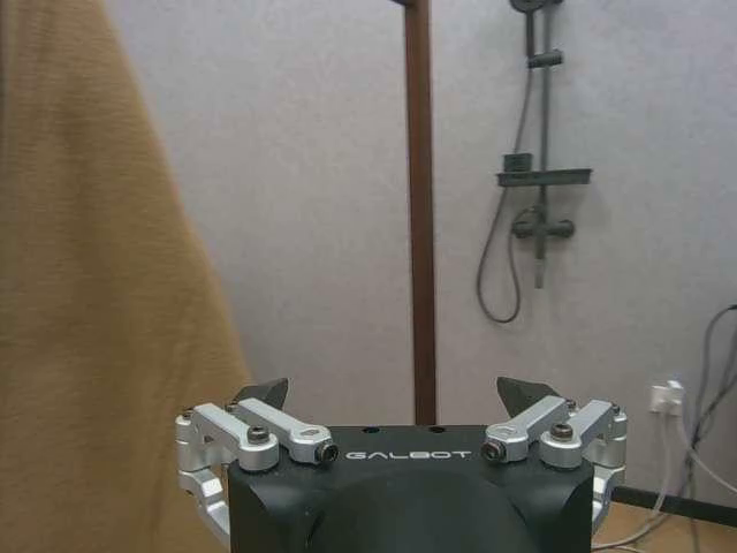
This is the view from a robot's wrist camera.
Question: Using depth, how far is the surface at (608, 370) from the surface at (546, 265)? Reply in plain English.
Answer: The estimated distance from the surface at (546, 265) to the surface at (608, 370) is 0.38 metres.

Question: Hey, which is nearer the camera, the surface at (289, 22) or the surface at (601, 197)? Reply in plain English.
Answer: Depth-wise, of the surface at (289, 22) and the surface at (601, 197), the nearer is the surface at (601, 197).

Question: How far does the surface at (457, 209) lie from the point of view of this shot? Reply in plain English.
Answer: The surface at (457, 209) is at a depth of 1.35 metres.

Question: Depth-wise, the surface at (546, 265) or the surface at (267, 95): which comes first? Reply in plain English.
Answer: Looking at the surface at (546, 265) and the surface at (267, 95), the camera sits closer to the surface at (546, 265).

